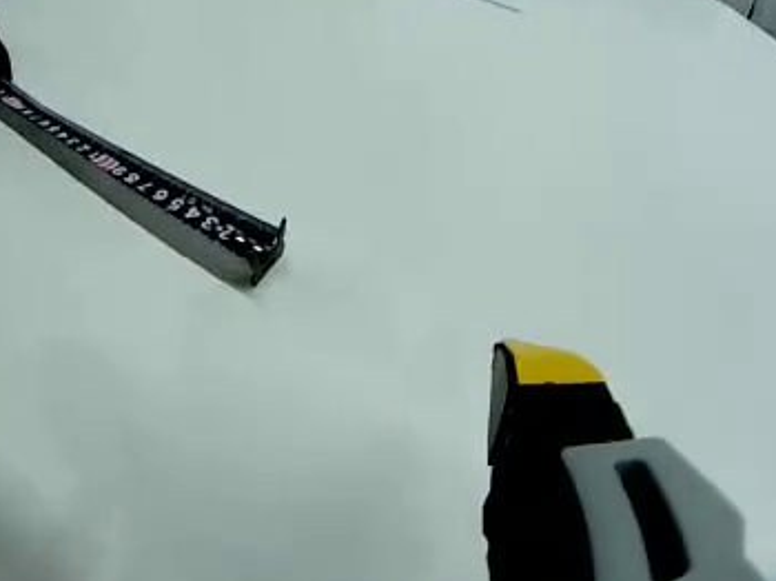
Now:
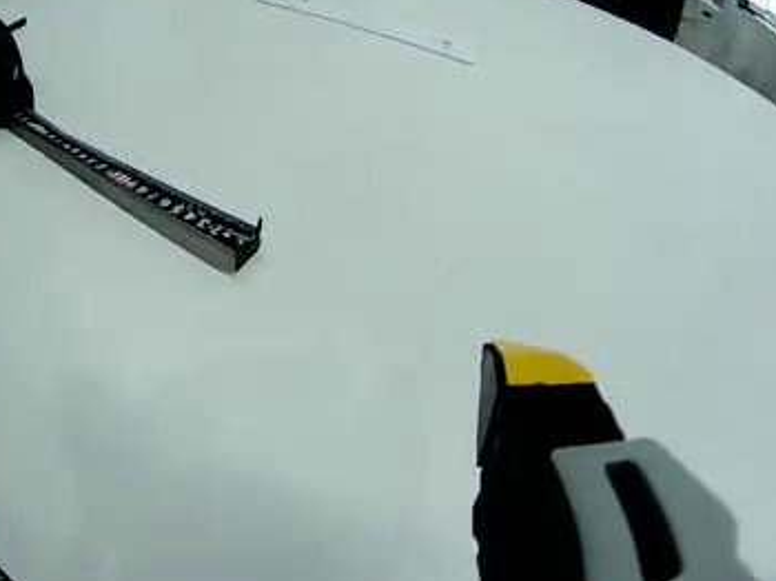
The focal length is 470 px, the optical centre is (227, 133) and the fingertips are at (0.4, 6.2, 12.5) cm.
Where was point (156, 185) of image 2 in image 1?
[150, 171]
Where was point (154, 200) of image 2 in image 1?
[146, 192]
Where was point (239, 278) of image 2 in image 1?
[255, 294]
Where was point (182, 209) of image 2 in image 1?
[183, 204]
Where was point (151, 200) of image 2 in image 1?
[143, 192]
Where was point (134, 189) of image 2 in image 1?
[122, 177]
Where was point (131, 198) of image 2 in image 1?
[119, 188]
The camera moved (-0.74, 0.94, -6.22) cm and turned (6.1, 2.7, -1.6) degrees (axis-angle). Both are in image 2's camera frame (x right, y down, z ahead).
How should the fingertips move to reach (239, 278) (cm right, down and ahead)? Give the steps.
In image 1: (255, 294)
Lens distortion: small
Without the rotation = (255, 294) rotated by (-6.1, -2.7, 1.6) degrees = (228, 352)
Shift in y = 352 - 278 = 74 px
Pixels from centre = 352 - 133 = 219 px
Depth = (focal length · move down - pixels from centre · move ahead) / shift = (470 · 0.94 - 219 · (-6.22)) / 74 = (441.8 - (-1362.18)) / 74 = 1803.98 / 74 = 24.4 cm
Right of the camera ≈ 0.6 cm
Down from the camera ≈ 7.8 cm
From the fingertips = (right, down, depth) - fingertips = (0.6, 7.8, 24.4) - (0.4, 6.2, 12.5) = (0.2, 1.6, 11.9) cm
Is that point where the fingertips would close? no
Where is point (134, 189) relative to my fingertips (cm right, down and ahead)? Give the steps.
In image 1: (122, 177)
Lens distortion: small
Without the rotation = (122, 177) rotated by (-6.1, -2.7, 1.6) degrees = (95, 226)
Shift in x = 95 - 134 = -39 px
Pixels from centre = 95 - 227 = -132 px
Depth = (focal length · move right - pixels from centre · move ahead) / shift = (470 · (-0.74) - (-132) · (-6.22)) / (-39) = (-347.8 - 821.04) / (-39) = -1168.84 / (-39) = 30.0 cm
Right of the camera ≈ -6.1 cm
Down from the camera ≈ 3.7 cm
From the fingertips = (right, down, depth) - fingertips = (-6.1, 3.7, 30.0) - (0.4, 6.2, 12.5) = (-6.5, -2.5, 17.5) cm
Is that point where the fingertips would close? no
